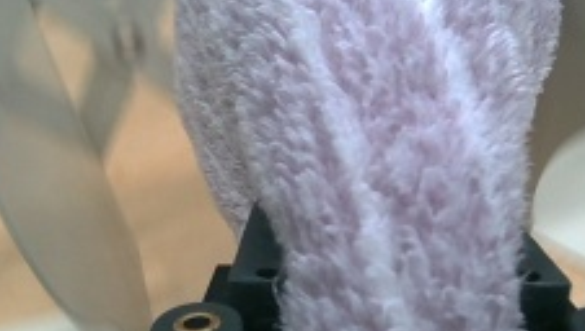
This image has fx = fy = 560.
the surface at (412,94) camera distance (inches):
3.2
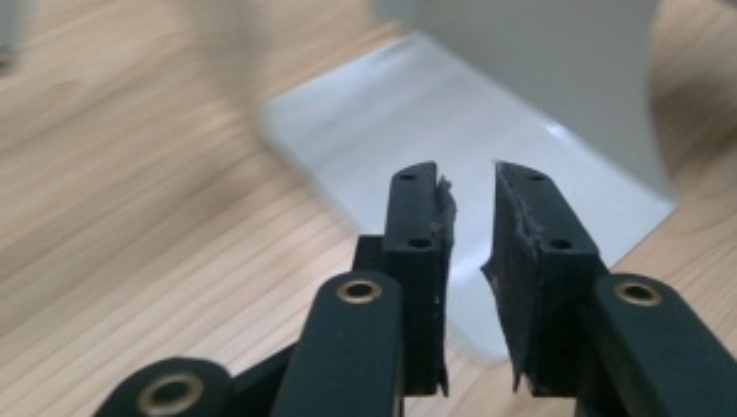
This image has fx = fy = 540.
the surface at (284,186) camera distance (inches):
7.5
